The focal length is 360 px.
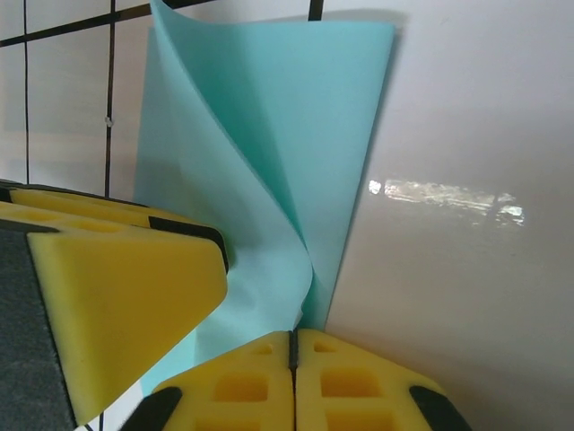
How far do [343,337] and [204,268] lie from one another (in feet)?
0.124

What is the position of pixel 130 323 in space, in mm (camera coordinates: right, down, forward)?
(-30, 20, 68)

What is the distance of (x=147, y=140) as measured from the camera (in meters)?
0.132

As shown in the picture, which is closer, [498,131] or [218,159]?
[498,131]

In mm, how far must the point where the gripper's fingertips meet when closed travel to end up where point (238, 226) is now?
37

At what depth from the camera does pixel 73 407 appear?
6.2 centimetres

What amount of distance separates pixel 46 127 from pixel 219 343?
162 mm

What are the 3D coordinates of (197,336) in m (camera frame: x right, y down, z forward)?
(-0.030, 0.039, 0.119)

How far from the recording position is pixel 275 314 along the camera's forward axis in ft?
0.316

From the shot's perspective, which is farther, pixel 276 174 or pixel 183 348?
pixel 183 348

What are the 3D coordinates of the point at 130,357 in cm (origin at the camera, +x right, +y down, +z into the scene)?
(-3.0, 2.7, 6.8)

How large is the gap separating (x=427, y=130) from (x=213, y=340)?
0.088m

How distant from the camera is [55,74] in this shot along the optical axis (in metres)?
0.179

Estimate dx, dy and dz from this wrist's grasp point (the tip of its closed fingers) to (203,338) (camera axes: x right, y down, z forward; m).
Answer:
(-0.030, 0.005, 0.024)

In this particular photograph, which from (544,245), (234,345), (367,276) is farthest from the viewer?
(234,345)

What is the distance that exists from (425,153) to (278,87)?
4.0 centimetres

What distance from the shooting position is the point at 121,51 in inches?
5.48

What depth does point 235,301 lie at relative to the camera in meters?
0.105

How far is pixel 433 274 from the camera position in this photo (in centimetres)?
7.3

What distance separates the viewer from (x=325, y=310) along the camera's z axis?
0.293 ft

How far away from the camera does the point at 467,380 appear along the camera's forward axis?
7.0 cm

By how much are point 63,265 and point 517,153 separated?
8.1cm

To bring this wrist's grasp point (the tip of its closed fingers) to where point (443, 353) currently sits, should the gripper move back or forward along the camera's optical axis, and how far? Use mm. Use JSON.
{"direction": "back", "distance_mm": 20}

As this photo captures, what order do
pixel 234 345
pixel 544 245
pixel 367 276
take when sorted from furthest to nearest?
pixel 234 345, pixel 367 276, pixel 544 245

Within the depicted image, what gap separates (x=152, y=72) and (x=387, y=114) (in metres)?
0.092

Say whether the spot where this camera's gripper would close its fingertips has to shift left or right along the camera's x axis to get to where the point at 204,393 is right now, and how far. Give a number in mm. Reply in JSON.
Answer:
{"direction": "left", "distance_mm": 17}
